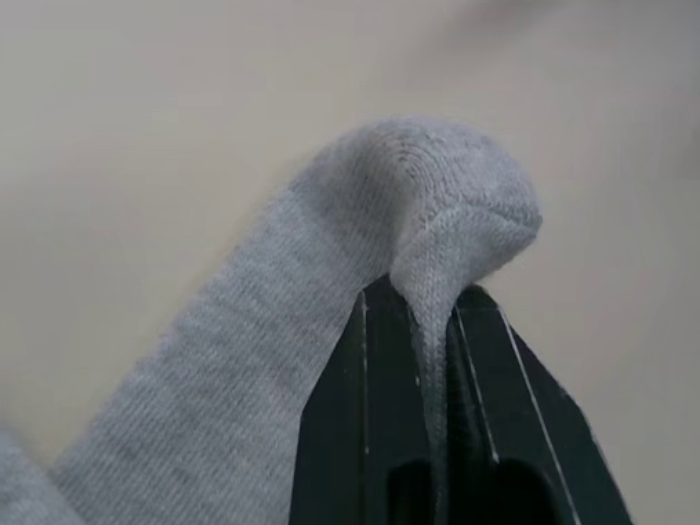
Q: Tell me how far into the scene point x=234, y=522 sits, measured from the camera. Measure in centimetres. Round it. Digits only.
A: 8
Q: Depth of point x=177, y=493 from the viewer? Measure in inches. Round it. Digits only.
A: 3
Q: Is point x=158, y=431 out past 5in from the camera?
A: No.
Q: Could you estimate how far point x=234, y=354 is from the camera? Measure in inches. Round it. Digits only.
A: 3
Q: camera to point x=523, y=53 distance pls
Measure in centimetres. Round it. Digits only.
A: 14
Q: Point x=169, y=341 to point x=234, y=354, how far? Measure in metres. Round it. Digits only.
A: 0.01
